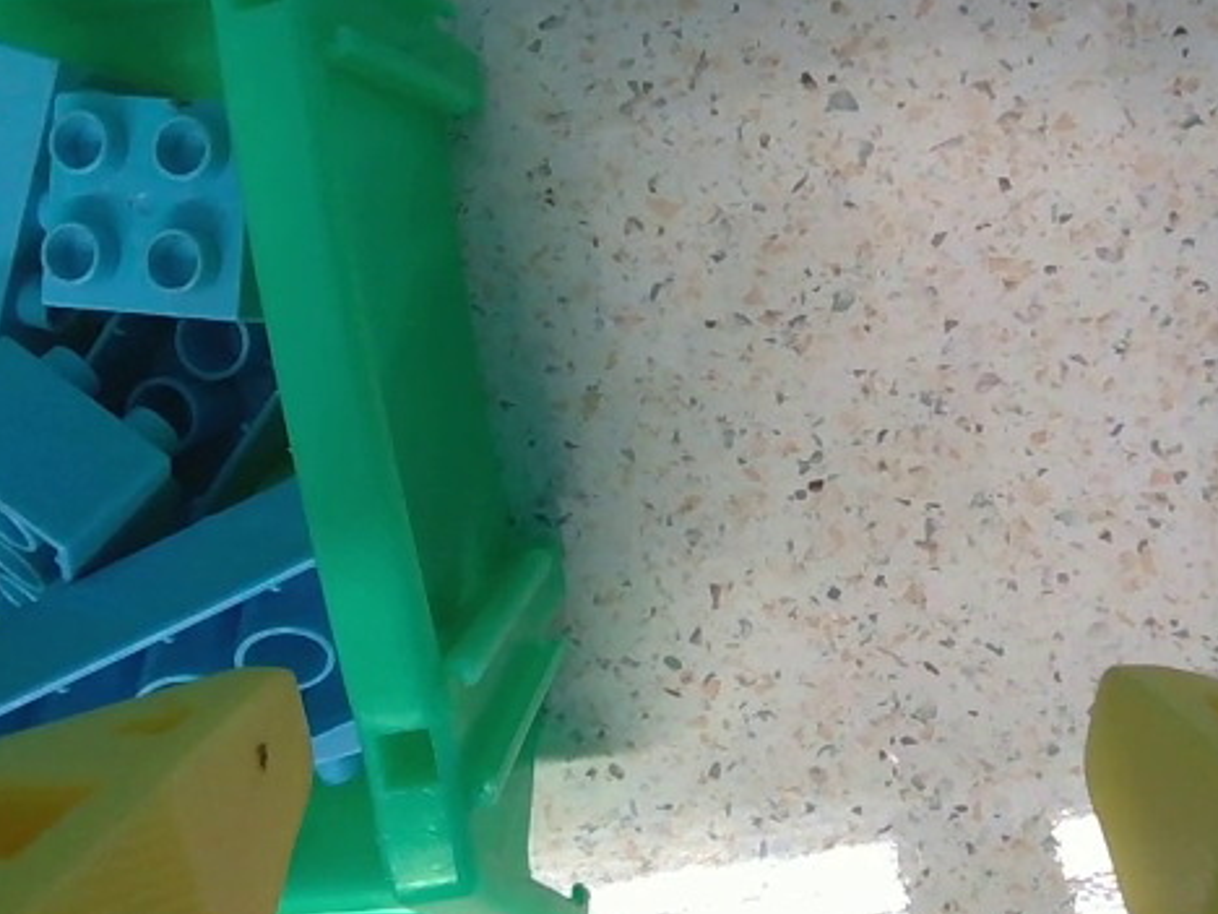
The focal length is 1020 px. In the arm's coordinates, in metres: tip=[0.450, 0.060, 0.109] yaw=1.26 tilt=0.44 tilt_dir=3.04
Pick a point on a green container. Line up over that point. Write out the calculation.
Green container: at (368, 358)
Spot straight below the gripper: (742, 510)
Gap right in the picture ~ -0.038 m
Gap up in the picture ~ 0.033 m
Picture right, in the arm's axes = (cos(yaw), sin(yaw)) = (cos(1.26), sin(1.26)) = (0.306, 0.952)
Picture up, in the arm's axes = (-sin(yaw), cos(yaw)) = (-0.952, 0.306)
Move = gap right * picture right + gap up * picture up = -0.038 * (0.306, 0.952) + 0.033 * (-0.952, 0.306) = (-0.043, -0.026) m
Goal = tip + move = (0.450, 0.060) + (-0.043, -0.026) = (0.407, 0.034) m
Distance to move = sqrt((-0.043)**2 + (-0.026)**2) = 0.050 m
Lined up before moving (within 0.02 m)? 0.050 >= 0.02, so no
